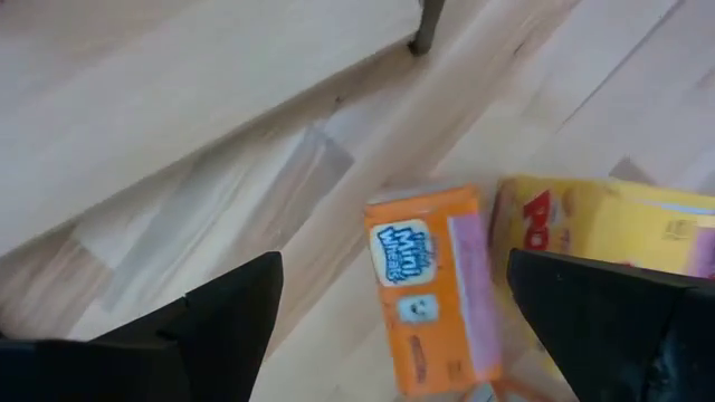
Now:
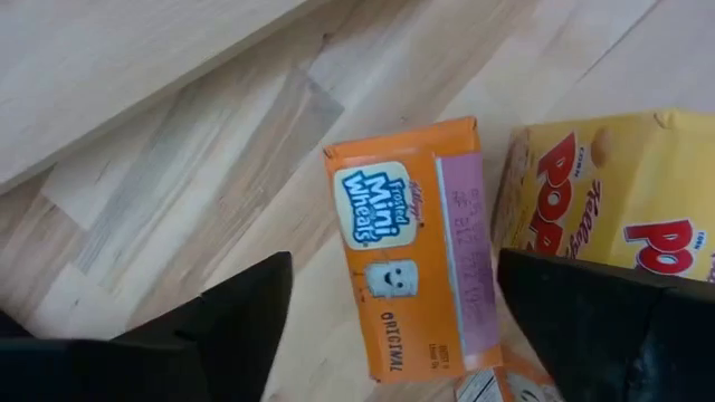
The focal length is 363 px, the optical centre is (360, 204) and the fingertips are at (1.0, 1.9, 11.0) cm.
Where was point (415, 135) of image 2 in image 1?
[431, 199]
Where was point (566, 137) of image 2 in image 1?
[544, 192]
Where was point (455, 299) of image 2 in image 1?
[466, 325]
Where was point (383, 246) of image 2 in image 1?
[409, 283]
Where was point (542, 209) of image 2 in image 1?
[528, 247]
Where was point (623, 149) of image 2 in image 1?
[585, 207]
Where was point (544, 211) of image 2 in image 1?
[530, 249]
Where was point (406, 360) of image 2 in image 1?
[428, 374]
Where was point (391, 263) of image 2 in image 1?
[416, 296]
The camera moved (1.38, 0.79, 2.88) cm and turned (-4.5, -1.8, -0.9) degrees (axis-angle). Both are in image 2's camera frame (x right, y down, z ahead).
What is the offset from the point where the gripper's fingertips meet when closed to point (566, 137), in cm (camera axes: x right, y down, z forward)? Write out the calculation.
Match in image 1: (544, 192)
Lens distortion: small
With the camera's turn undone = (544, 192) rotated by (4.5, 1.8, 0.9) degrees = (560, 166)
Parallax in y = 166 − 137 = 29 px
Pixels from centre = 166 − 204 = -38 px
Depth = (focal length × move down − pixels from centre × move ahead) ÷ parallax = (363 × 0.79 − (-38) × 2.88) ÷ 29 = (286.77 − (-109.44)) ÷ 29 = 396.21 ÷ 29 = 13.7 cm
Right of the camera = (x − centre x) × depth ÷ focal length = (566 − 360) × 13.7 ÷ 363 = 7.8 cm
Down from the camera = (y − centre y) × depth ÷ focal length = (137 − 204) × 13.7 ÷ 363 = -2.5 cm
From the fingertips = (right, down, depth) − fingertips = (7.8, -2.5, 13.7) − (1.0, 1.9, 11.0) = (6.8, -4.4, 2.7) cm
Is that point where the fingertips would close? no
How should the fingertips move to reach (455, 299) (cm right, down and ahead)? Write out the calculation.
Match in image 1: (466, 325)
Lens distortion: small
With the camera's turn undone = (466, 325) rotated by (4.5, 1.8, 0.9) degrees = (474, 297)
Parallax in x = 474 − 455 = 19 px
Pixels from centre = 474 − 360 = 114 px
Depth = (focal length × move right − pixels from centre × move ahead) ÷ parallax = (363 × 1.38 − 114 × 2.88) ÷ 19 = (500.94 − 328.32) ÷ 19 = 172.62 ÷ 19 = 9.1 cm
Right of the camera = (x − centre x) × depth ÷ focal length = (455 − 360) × 9.1 ÷ 363 = 2.4 cm
Down from the camera = (y − centre y) × depth ÷ focal length = (299 − 204) × 9.1 ÷ 363 = 2.4 cm
From the fingertips = (right, down, depth) − fingertips = (2.4, 2.4, 9.1) − (1.0, 1.9, 11.0) = (1.4, 0.5, -1.9) cm
Is that point where the fingertips would close? yes
